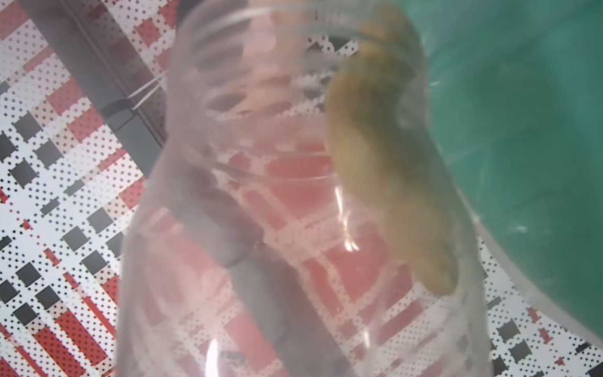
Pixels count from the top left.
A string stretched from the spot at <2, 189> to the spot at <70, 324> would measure 15.6 centimetres.
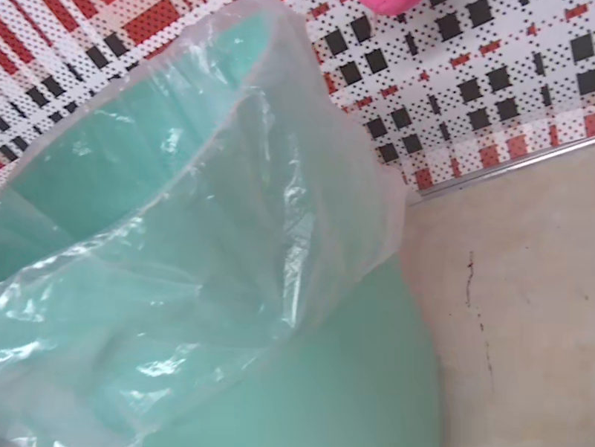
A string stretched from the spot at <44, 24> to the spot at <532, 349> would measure 59.3 centimetres.
